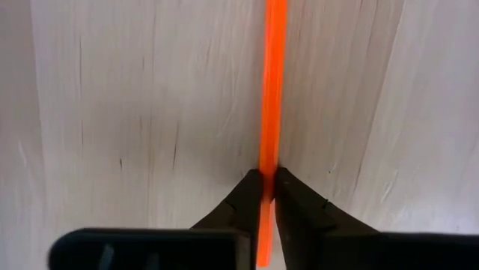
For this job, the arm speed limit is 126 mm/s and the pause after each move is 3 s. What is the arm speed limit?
The arm speed limit is 126 mm/s.
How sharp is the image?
Slightly blurry and soft.
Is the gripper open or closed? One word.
Closed
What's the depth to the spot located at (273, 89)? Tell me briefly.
Close to 9.0 centimeters.
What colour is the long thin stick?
The long thin stick is orange.
